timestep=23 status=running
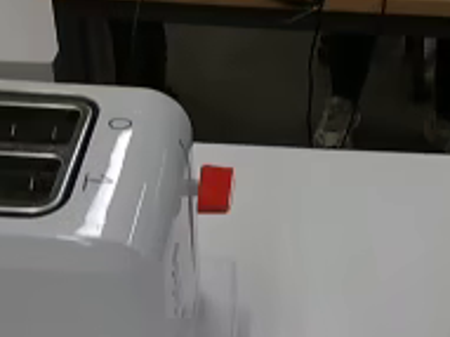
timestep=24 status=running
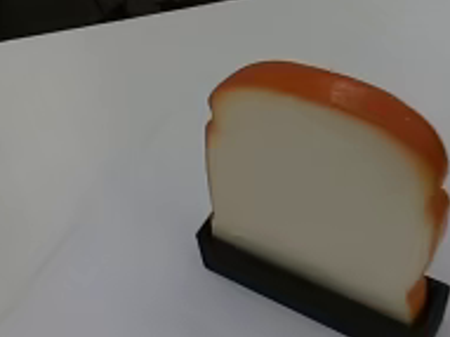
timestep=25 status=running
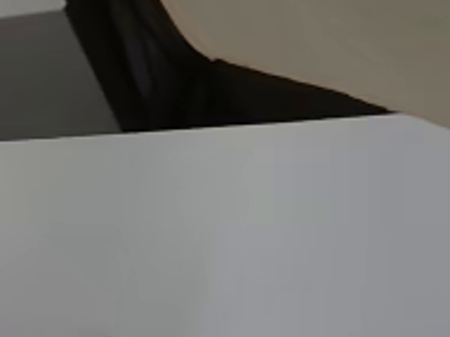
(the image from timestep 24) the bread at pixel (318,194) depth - 0.30 meters
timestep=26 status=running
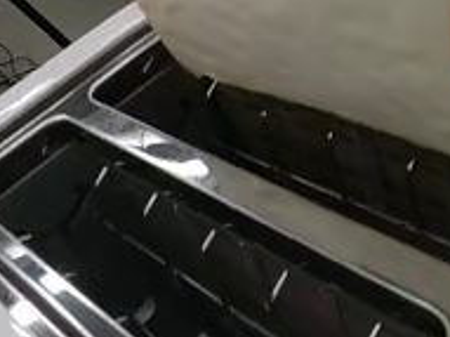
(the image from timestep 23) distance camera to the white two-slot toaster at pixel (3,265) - 0.34 meters
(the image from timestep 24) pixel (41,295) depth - 0.39 meters
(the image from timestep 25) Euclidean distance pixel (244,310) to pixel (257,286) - 0.02 meters
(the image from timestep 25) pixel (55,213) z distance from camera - 0.58 meters
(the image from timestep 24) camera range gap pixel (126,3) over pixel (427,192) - 1.78 meters
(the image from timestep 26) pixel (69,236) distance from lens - 0.23 meters
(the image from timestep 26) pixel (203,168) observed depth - 0.18 meters
